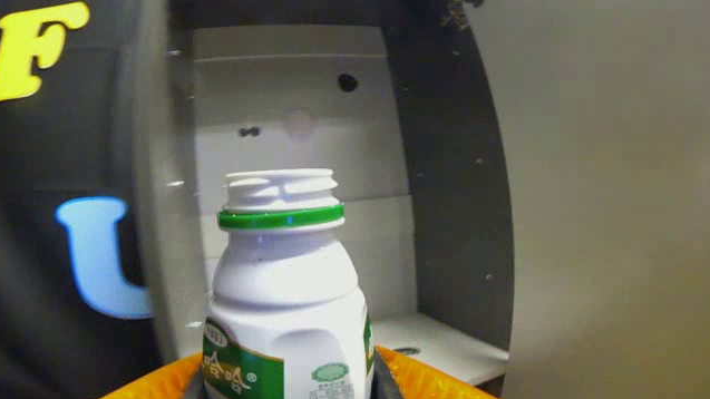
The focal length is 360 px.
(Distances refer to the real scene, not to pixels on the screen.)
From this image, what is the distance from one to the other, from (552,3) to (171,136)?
40.9cm

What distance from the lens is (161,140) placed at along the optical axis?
269 mm

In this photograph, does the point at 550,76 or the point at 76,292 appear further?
the point at 76,292

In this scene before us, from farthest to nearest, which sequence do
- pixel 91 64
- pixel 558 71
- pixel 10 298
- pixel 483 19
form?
pixel 91 64 > pixel 10 298 > pixel 483 19 > pixel 558 71

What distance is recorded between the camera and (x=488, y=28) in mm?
343

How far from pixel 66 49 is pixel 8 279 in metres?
0.648

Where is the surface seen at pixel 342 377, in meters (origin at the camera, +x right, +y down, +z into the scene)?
(-0.001, 0.059, 0.094)

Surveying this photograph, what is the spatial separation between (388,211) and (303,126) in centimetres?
22.0

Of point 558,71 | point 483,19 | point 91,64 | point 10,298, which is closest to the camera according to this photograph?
point 558,71

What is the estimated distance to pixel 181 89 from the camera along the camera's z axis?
38.7 cm

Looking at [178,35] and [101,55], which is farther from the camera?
[101,55]

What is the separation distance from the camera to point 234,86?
21.55 inches

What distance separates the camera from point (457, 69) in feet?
1.413

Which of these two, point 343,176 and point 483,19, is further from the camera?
point 343,176

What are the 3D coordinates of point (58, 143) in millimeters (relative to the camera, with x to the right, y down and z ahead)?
(-638, -135, 570)

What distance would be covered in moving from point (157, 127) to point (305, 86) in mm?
374

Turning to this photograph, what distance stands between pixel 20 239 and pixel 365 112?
2.605 ft

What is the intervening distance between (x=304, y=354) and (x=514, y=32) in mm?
376

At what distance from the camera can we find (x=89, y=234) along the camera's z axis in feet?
1.944

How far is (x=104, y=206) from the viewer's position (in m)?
0.613

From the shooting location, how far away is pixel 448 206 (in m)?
0.512

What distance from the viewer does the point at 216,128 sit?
53.2 cm

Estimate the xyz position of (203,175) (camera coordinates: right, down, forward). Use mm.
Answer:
(-235, -41, 517)
